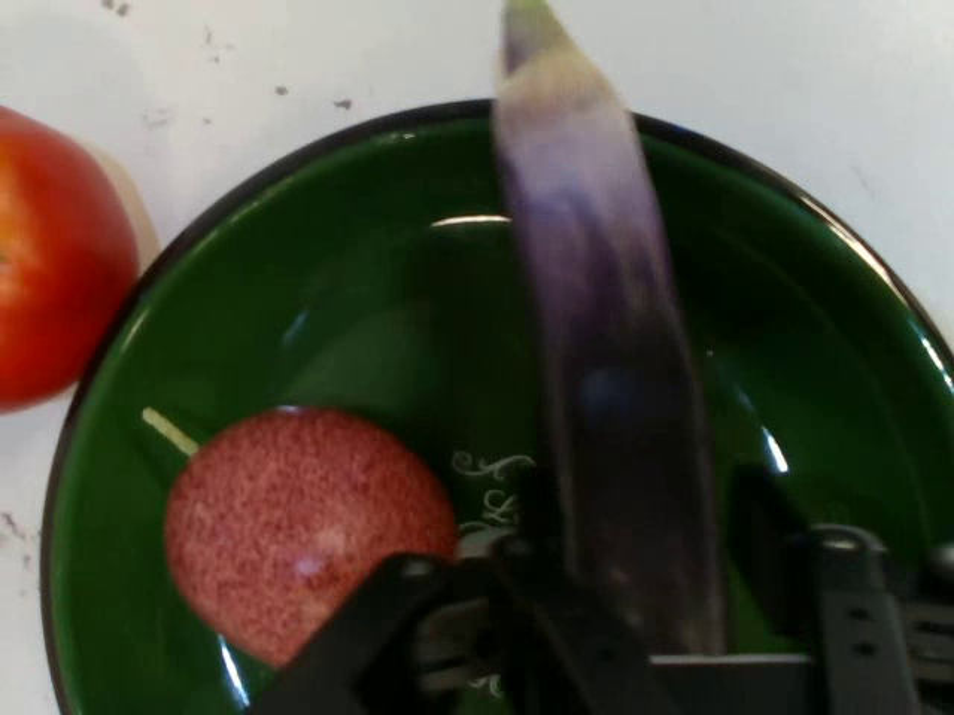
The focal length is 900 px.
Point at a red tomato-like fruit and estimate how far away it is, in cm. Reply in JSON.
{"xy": [67, 239], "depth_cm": 20.4}
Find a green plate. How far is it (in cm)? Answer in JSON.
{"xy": [349, 282], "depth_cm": 23.9}
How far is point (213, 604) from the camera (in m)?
0.189
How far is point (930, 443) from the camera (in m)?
0.204
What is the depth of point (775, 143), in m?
0.231
